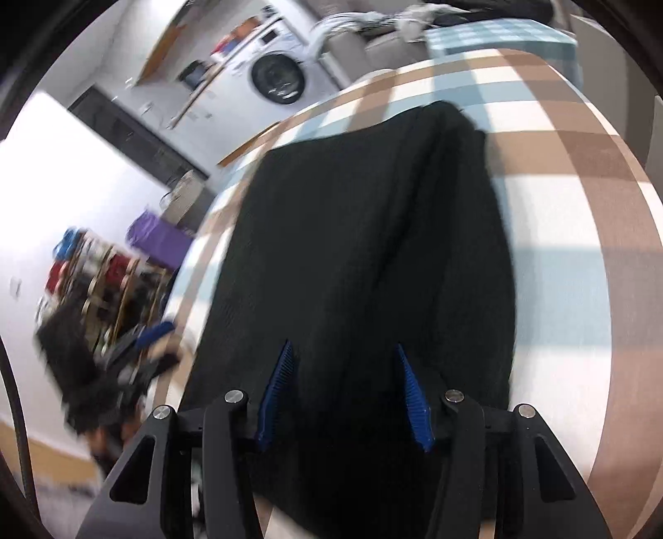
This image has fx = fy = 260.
(1) Determine whether the point at (263, 335) or the point at (225, 91) is closer to the camera.
Solution: point at (263, 335)
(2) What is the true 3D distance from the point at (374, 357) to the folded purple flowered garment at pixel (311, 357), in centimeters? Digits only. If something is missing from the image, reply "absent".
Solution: absent
(3) Locate any garment with one point. If something is missing from the image, reply "absent".
Solution: (364, 232)
